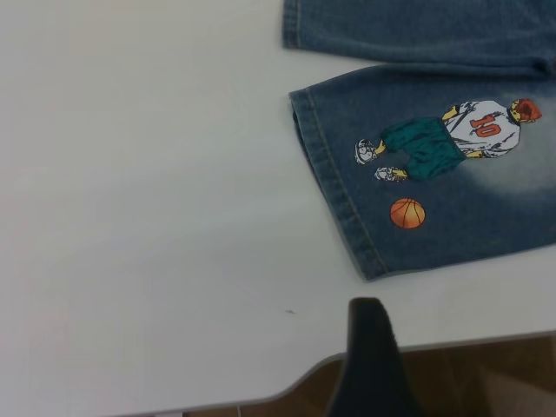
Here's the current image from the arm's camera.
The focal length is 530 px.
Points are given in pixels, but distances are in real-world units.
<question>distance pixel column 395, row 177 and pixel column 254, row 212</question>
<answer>About 4.7 in apart.</answer>
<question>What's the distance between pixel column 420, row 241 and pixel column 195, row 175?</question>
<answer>roughly 7.8 in</answer>
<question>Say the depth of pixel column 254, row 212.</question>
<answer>Depth: 17.4 in.</answer>
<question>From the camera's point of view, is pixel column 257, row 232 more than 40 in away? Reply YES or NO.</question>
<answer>NO.</answer>
